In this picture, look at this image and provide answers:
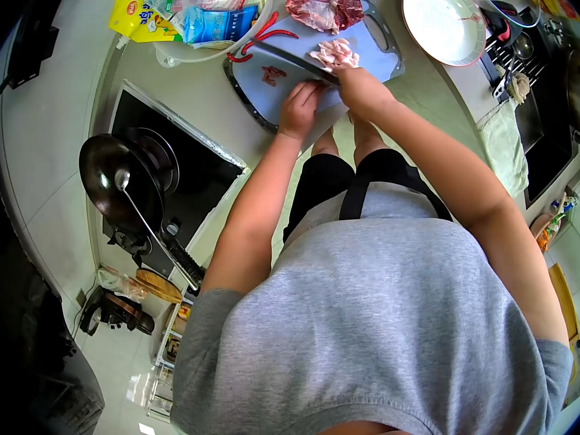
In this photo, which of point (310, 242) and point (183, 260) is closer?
point (310, 242)

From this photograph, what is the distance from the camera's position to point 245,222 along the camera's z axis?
35.3cm

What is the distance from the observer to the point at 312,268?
0.602 ft

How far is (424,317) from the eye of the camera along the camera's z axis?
5.48 inches

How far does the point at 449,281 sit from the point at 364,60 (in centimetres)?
42.1

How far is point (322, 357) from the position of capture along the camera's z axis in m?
0.144

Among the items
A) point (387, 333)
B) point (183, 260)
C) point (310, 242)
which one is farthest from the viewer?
point (183, 260)

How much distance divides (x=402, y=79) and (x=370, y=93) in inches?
37.74

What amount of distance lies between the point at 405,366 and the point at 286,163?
1.199ft

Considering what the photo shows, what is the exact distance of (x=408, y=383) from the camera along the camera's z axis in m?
0.107

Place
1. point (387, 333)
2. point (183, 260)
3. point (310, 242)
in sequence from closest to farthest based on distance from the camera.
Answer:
1. point (387, 333)
2. point (310, 242)
3. point (183, 260)

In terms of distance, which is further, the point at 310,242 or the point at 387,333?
the point at 310,242

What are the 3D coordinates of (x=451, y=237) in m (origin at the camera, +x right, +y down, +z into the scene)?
(0.149, 0.019, 0.166)

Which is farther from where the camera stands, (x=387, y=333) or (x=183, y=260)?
(x=183, y=260)

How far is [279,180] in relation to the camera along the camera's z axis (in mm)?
391

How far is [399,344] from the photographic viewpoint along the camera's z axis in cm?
12.9

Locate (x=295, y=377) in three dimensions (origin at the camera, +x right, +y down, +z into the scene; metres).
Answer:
(0.003, 0.124, 0.141)

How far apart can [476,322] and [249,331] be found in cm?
18.4

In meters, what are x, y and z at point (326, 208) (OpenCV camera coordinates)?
(0.058, -0.015, 0.355)

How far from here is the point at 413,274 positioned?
0.163 metres

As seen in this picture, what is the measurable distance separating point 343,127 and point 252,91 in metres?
0.921

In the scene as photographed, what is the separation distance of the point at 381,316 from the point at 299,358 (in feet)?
0.236

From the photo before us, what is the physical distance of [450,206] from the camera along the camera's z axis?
0.246 metres
